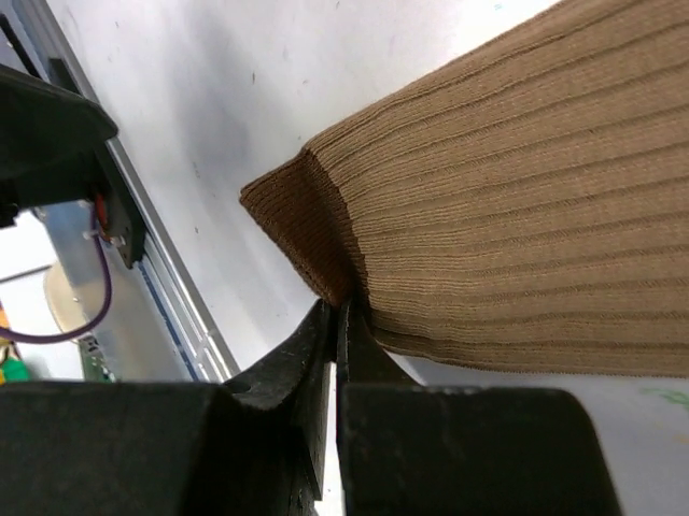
### distance from camera to the point at (351, 204)?
13.2 centimetres

### distance from camera to the point at (645, 344)?
8.3 centimetres

### distance from camera to the point at (413, 171)?
11.1 centimetres

### distance from camera to the point at (218, 342)?
28.5 centimetres

### distance from camera to the point at (160, 325)?
35.9 centimetres

### distance from camera to the point at (336, 40)?
12.9 centimetres

